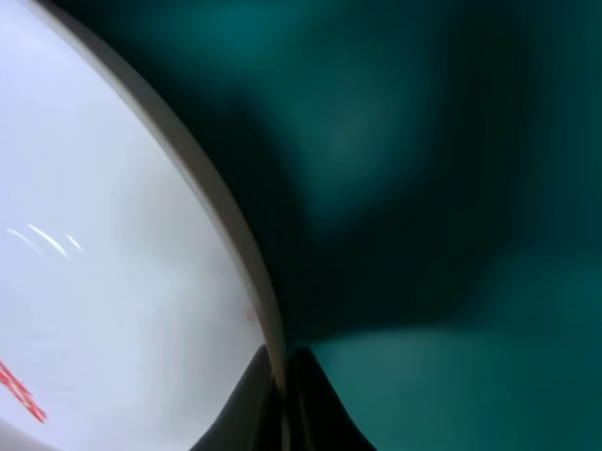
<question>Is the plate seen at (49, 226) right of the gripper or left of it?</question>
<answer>left</answer>
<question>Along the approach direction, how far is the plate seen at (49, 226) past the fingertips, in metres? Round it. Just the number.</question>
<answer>0.03</answer>
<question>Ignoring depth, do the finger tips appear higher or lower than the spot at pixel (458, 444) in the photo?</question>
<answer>higher</answer>
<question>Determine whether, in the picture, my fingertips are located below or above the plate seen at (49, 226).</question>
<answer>below</answer>
